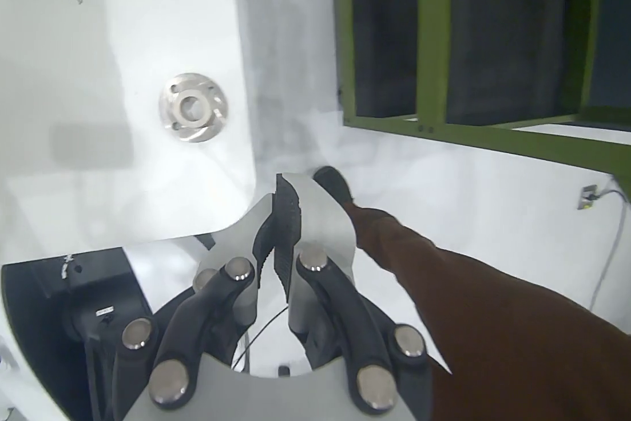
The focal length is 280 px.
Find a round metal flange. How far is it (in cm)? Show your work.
Location: (194, 108)
Endpoints: (159, 107), (227, 107)
Apparent size = 227 - 159 = 68 px
True size ≈ 5.6 cm
Depth = focal length × true size / apparent size = 280 × 5.6 / 68 = 23.1 cm
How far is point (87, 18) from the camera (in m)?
0.202
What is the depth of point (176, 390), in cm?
5.4
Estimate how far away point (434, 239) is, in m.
1.109
